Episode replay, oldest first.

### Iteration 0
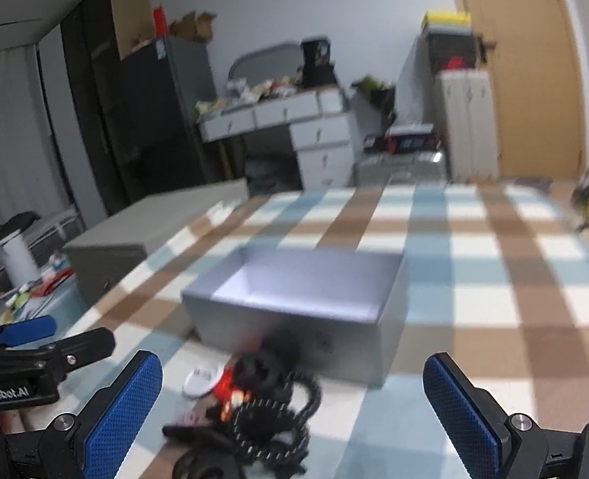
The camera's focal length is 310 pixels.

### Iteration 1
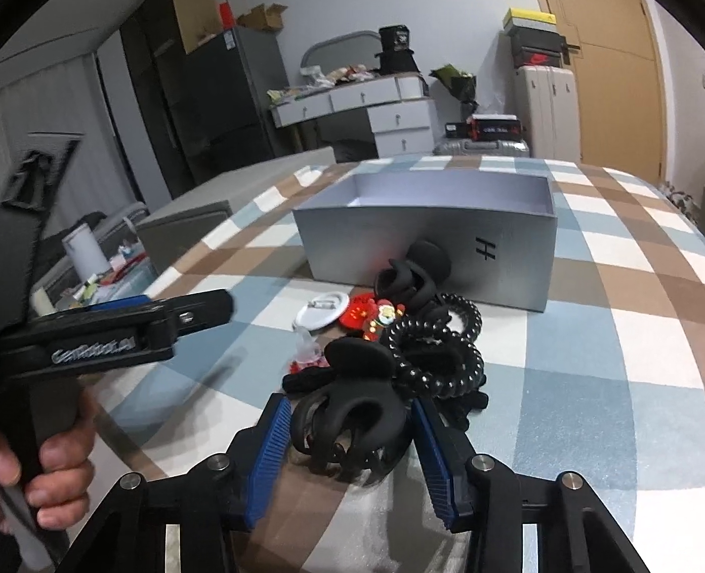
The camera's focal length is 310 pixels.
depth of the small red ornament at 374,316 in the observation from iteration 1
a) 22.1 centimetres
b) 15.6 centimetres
b

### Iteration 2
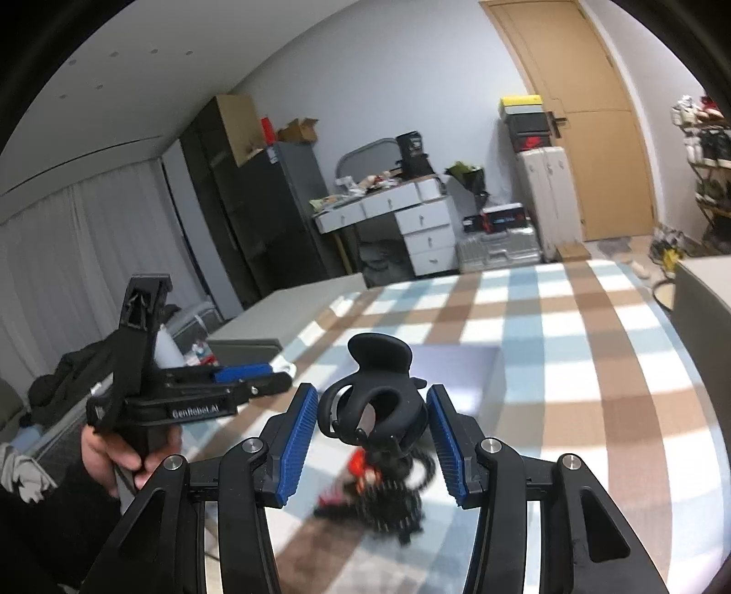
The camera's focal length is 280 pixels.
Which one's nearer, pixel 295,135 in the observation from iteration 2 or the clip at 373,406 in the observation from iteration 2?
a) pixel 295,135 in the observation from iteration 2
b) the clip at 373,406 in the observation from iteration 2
b
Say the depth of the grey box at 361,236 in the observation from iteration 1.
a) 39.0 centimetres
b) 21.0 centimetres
b
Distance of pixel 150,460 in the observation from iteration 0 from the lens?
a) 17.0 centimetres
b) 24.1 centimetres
a
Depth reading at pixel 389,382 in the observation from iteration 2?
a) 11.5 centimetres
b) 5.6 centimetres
a
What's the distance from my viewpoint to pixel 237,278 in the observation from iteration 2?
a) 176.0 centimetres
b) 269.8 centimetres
b
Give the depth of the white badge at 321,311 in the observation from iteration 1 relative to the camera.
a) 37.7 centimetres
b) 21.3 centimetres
b
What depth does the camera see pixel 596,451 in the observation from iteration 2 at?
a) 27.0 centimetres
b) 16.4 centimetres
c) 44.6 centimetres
b
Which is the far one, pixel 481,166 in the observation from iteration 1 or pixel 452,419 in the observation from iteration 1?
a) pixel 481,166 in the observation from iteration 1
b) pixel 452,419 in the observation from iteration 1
a
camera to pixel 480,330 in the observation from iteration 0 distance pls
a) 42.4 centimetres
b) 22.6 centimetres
b
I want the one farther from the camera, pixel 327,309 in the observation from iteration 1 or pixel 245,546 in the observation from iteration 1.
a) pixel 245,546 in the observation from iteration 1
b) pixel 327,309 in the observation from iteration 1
b
